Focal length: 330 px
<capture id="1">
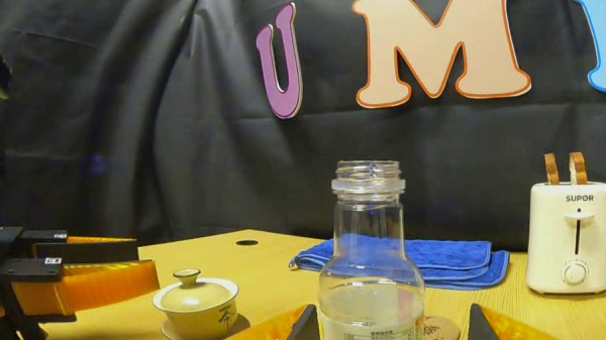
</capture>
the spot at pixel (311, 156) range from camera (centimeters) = 79.3
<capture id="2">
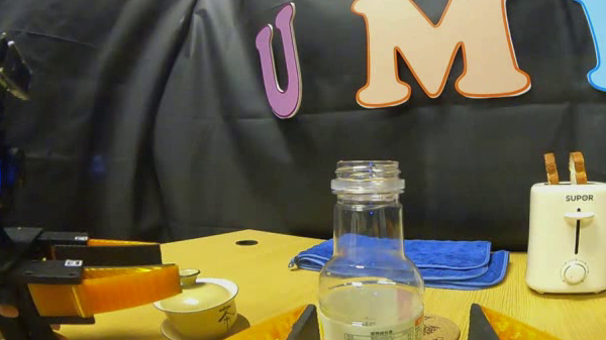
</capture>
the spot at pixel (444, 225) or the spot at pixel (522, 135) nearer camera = spot at pixel (522, 135)
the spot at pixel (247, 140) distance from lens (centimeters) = 94.0
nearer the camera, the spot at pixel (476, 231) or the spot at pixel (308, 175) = spot at pixel (476, 231)
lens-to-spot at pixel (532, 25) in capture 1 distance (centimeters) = 44.9
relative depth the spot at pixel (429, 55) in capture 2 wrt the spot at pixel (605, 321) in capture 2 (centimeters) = 39.1
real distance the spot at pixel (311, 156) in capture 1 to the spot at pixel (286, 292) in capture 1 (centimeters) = 43.1
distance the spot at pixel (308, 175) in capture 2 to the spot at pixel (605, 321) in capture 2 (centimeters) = 69.8
